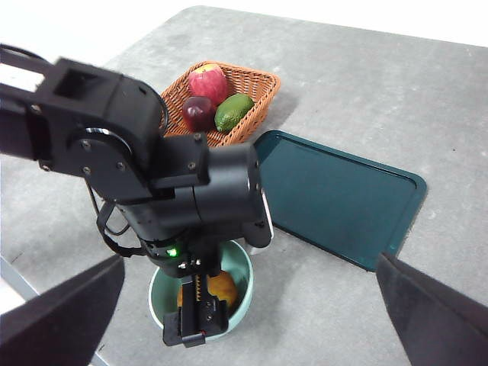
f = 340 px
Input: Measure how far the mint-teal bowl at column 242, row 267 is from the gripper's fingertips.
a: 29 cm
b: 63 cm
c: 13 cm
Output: a
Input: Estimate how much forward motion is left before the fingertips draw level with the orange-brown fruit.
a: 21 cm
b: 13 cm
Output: a
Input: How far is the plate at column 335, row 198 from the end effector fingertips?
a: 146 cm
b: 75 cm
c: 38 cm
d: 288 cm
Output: c
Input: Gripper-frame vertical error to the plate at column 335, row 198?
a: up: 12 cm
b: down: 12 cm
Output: b
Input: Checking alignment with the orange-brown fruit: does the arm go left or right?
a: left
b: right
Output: a
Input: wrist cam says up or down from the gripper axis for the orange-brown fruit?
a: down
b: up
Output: a
